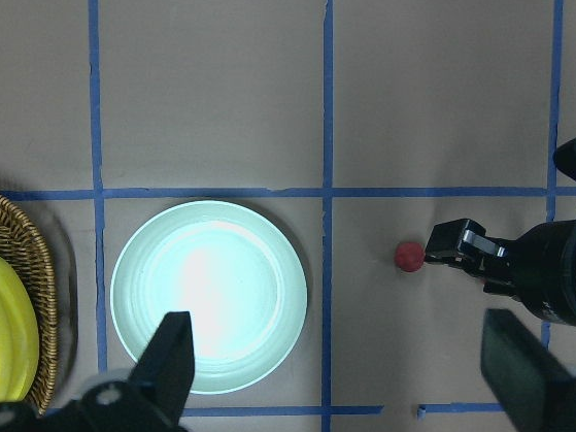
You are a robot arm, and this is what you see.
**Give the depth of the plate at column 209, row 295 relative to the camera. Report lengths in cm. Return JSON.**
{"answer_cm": 51}

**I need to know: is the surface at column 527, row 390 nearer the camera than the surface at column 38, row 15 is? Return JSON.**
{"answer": true}

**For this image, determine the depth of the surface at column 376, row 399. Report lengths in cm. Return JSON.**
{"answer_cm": 53}

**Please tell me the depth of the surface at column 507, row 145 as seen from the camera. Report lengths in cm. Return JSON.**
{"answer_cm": 50}

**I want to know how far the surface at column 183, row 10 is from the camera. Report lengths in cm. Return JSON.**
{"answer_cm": 49}

